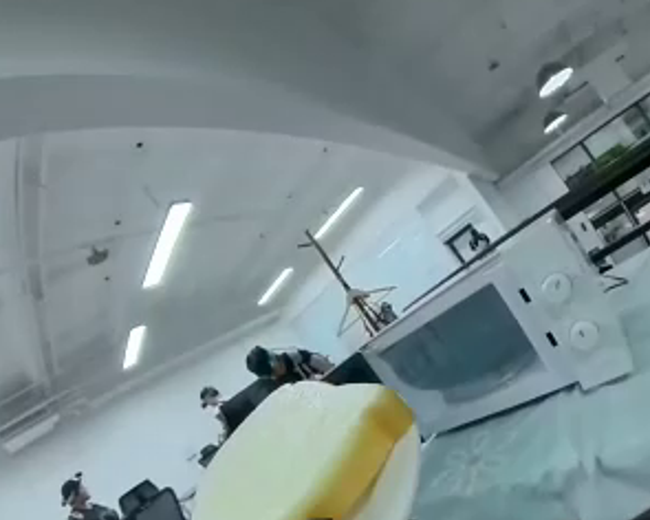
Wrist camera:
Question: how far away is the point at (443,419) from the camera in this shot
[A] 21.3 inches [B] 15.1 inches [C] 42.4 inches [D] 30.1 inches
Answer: A

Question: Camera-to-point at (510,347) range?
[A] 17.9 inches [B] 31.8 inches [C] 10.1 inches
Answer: A

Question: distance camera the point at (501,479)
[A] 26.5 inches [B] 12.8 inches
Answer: B

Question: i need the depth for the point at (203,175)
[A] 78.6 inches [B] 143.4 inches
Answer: B

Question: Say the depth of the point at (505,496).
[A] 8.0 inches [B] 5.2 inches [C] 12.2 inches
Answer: C

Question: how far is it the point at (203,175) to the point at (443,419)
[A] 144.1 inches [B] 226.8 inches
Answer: A

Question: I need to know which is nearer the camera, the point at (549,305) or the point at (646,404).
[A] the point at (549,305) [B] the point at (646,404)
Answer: B

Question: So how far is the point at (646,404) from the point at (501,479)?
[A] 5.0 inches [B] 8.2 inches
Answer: B

